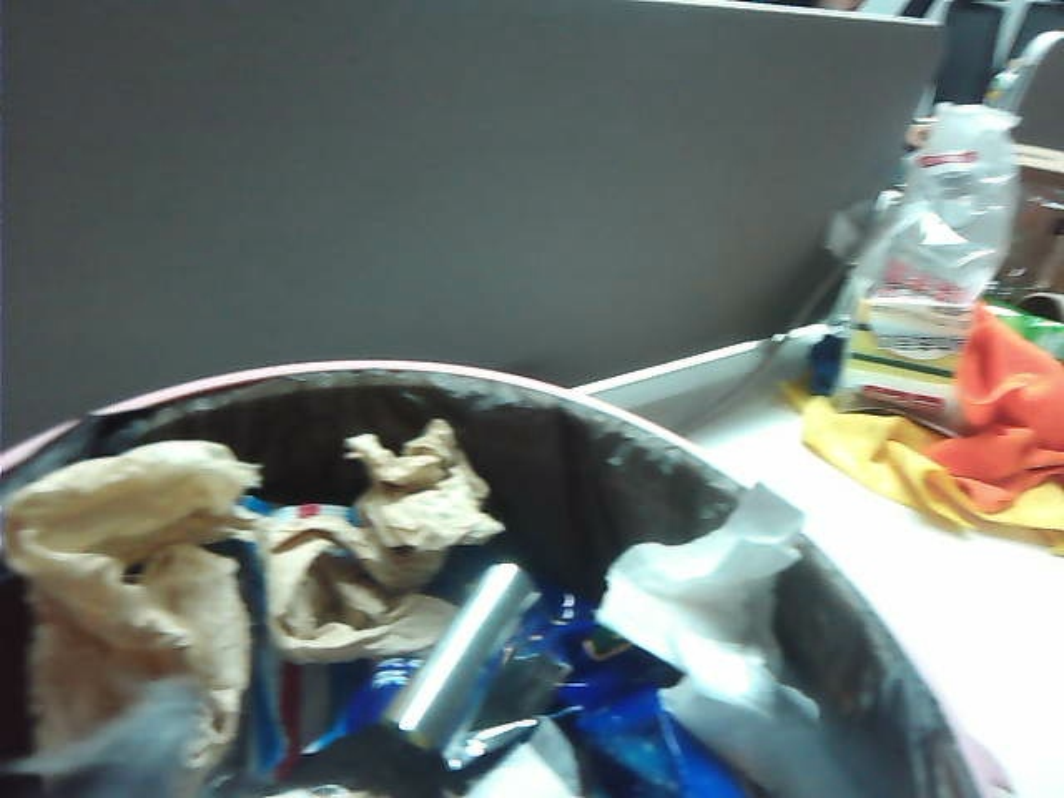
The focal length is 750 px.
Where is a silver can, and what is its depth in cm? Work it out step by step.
Pixel: (466, 652)
Endpoints: (411, 735), (522, 571)
Apparent size = √((522 - 411)² + (735 - 571)²) = 198 px
Physical size ≈ 4.4 cm
Depth = focal length × physical size / apparent size = 750 × 4.4 / 198 = 16.7 cm
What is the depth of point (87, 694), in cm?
16.1
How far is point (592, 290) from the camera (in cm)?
62.8
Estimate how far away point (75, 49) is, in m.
0.344
